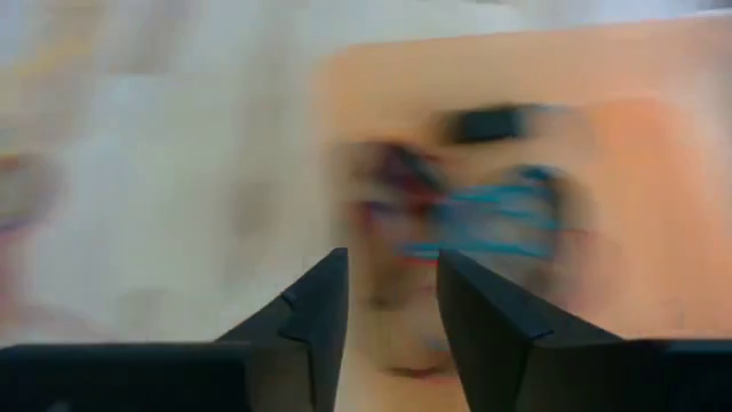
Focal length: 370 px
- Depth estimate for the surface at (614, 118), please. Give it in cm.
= 24.5
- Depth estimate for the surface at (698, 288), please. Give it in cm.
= 21.9
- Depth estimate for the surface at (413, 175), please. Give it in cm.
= 21.7
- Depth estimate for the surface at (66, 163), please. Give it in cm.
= 20.9
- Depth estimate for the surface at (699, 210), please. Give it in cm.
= 23.3
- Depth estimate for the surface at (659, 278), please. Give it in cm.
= 21.8
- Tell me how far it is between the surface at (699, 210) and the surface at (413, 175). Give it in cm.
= 18.5
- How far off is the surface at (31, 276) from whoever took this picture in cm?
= 19.1
